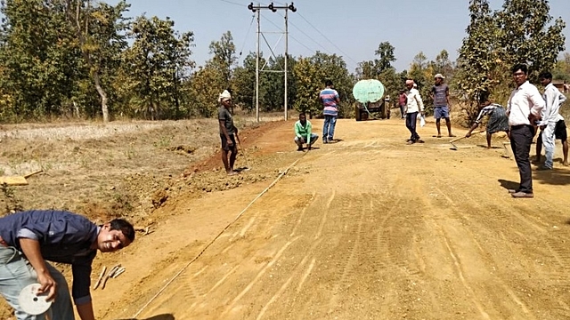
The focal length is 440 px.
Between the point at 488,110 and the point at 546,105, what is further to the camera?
the point at 488,110

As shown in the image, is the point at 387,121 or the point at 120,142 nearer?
the point at 120,142

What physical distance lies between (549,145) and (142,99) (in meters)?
25.1

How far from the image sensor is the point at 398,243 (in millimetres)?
4336

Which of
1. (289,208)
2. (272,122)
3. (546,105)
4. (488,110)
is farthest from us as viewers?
(272,122)

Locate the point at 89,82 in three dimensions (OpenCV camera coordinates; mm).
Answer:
(-12771, -5091, 28906)

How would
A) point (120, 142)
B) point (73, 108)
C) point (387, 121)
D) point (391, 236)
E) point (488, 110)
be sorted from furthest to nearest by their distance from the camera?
point (73, 108) > point (387, 121) > point (120, 142) > point (488, 110) > point (391, 236)

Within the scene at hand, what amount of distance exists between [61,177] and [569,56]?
286 ft

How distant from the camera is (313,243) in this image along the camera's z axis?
458cm

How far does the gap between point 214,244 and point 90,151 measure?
8255mm

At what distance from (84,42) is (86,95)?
4891mm

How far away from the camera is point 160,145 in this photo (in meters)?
13.9

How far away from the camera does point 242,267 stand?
14.1ft

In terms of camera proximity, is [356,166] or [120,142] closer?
[356,166]

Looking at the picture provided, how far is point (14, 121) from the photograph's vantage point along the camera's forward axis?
22719 mm

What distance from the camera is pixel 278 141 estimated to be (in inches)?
527

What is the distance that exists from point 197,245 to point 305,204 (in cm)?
158

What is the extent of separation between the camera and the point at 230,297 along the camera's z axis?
3.76 metres

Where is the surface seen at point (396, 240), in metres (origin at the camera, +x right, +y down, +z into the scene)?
(1.11, 0.80, 4.40)

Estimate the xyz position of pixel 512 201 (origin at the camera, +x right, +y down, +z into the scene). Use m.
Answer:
(2.81, 0.51, 5.46)

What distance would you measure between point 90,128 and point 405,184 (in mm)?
14377

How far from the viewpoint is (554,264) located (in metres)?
3.79

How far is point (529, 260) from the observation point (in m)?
3.88
